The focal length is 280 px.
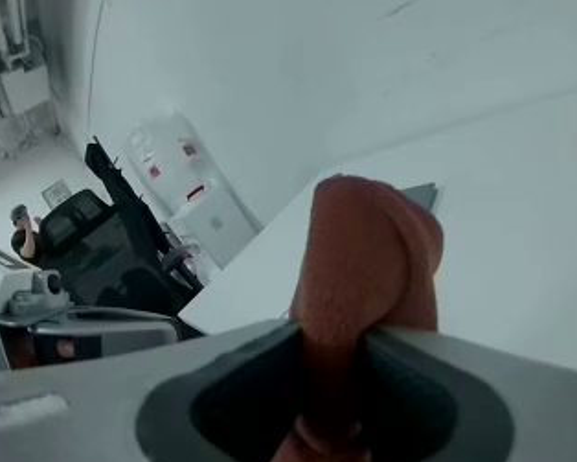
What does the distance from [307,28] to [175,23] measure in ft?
2.380

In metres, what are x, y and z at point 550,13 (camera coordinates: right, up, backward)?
(0.525, 0.418, -0.307)

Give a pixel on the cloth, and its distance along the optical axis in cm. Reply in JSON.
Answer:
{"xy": [355, 275], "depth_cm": 9.9}

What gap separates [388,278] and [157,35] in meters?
1.569

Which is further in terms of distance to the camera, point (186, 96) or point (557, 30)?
point (186, 96)

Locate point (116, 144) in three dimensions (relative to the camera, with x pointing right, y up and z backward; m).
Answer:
(-1.710, 0.792, -2.451)

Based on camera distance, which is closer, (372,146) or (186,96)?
(372,146)

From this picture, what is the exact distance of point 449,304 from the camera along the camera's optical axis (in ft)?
0.850

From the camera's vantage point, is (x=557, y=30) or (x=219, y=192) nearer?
(x=557, y=30)

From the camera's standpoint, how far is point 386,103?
26.51 inches

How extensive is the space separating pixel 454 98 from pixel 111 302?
1568 millimetres

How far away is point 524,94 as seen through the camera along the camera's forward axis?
0.443 meters

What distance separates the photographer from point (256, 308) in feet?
1.570

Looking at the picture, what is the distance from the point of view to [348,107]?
756 millimetres

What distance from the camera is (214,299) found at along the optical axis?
22.78 inches

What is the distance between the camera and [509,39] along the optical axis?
39.3 centimetres

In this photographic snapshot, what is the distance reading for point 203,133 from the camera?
1.366 m

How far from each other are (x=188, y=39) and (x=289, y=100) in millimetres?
590
